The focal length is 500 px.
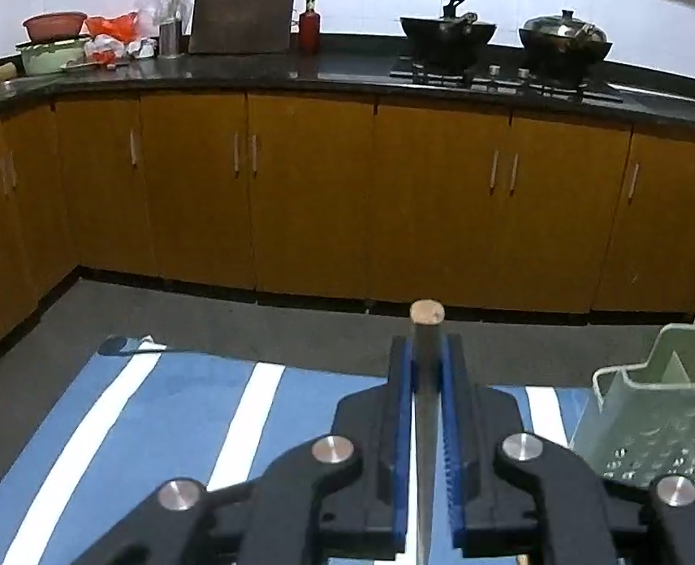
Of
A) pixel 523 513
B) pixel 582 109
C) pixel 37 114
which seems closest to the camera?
pixel 523 513

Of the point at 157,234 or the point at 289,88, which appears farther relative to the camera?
the point at 157,234

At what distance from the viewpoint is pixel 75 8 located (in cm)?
183.0

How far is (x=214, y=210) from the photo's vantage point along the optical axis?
158.2cm

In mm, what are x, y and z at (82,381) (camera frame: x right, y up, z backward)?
(-270, -105, -448)

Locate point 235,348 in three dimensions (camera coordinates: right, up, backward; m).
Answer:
(-0.350, -0.208, -1.522)

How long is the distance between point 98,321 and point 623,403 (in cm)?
170.8

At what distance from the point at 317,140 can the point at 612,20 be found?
127.2 centimetres

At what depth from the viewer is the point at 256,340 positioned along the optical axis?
61.55 inches

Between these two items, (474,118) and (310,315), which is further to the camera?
(310,315)

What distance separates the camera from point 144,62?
5.576 feet

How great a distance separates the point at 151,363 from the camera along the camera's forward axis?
0.486 meters

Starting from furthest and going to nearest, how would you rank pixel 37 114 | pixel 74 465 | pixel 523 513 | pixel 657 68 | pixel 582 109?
pixel 657 68, pixel 37 114, pixel 582 109, pixel 74 465, pixel 523 513

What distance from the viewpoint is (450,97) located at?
1296 millimetres

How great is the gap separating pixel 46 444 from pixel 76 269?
5.551ft

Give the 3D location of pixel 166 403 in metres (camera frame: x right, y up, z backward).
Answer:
(-0.172, -0.115, -0.439)

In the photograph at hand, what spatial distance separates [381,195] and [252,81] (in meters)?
0.515

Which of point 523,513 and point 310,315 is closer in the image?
point 523,513

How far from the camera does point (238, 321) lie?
64.85 inches

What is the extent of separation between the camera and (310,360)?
1494 millimetres

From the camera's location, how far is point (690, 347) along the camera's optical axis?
0.994 feet

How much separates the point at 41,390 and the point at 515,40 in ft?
6.727

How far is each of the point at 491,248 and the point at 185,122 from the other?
1.039m
